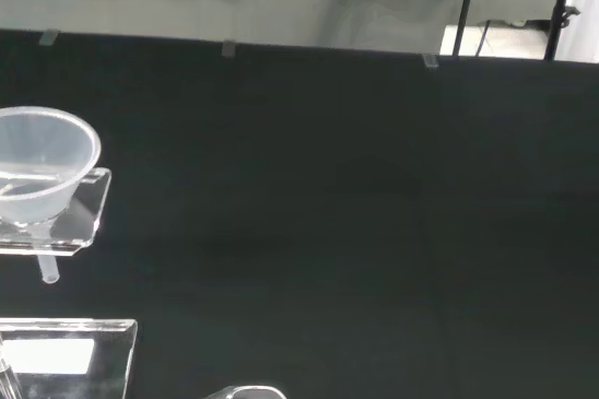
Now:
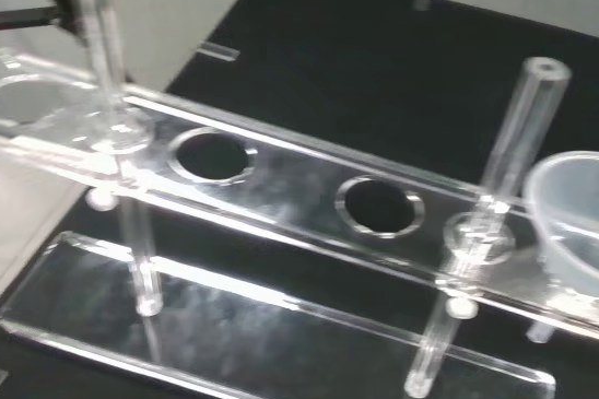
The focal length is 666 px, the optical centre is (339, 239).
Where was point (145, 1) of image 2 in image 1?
out of view
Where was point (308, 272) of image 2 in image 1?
out of view
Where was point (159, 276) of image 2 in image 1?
out of view
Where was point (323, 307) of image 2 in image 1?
out of view
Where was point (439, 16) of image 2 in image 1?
[56, 44]
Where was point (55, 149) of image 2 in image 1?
out of view
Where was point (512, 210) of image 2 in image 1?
out of view
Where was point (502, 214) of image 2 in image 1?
out of view
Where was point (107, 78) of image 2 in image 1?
out of view
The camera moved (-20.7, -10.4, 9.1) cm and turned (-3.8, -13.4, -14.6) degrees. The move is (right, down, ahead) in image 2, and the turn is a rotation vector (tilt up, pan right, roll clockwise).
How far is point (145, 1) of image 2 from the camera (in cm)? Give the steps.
Match in image 1: out of view, so can't triangulate
Estimated depth: about 86.4 cm
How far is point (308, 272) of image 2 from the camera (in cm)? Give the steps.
Match in image 1: out of view, so can't triangulate
Estimated depth: about 55.4 cm
